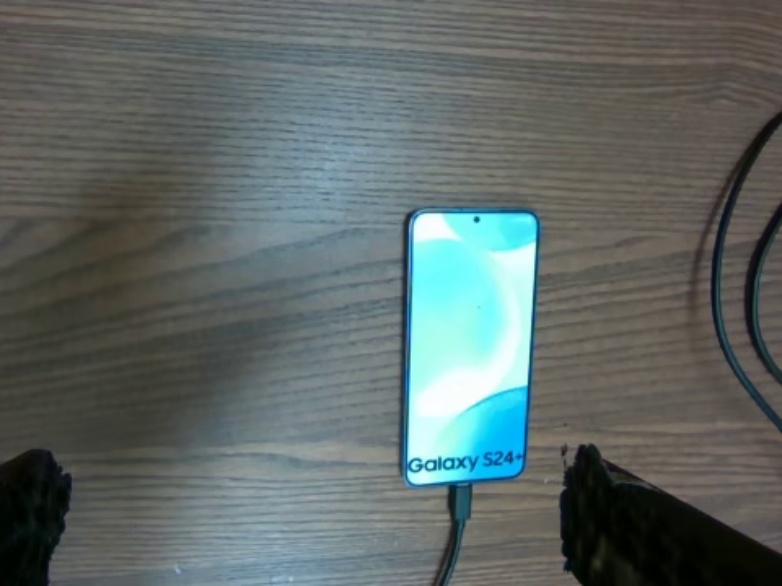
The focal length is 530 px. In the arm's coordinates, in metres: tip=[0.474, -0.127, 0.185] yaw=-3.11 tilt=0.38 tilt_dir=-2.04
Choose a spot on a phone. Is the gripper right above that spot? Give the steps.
Phone: at (473, 246)
Spot straight below the gripper: (250, 314)
Offset right in the picture ≈ 0.119 m
Offset up in the picture ≈ 0.036 m
Picture right, in the arm's axes = (cos(yaw), sin(yaw)) = (cos(-3.11), sin(-3.11)) = (-1.000, -0.032)
Picture up, in the arm's axes = (-sin(yaw), cos(yaw)) = (0.032, -1.000)
Move = offset right × picture right + offset up × picture up = 0.119 × (-1.000, -0.032) + 0.036 × (0.032, -1.000) = (-0.118, -0.040) m
Goal = tip + move = (0.474, -0.127) + (-0.118, -0.040) = (0.356, -0.167) m
Length of the move = √((-0.118)² + (-0.040)²) = 0.125 m
Lined up (within 0.02 m)? 0.125 ≥ 0.02, so no
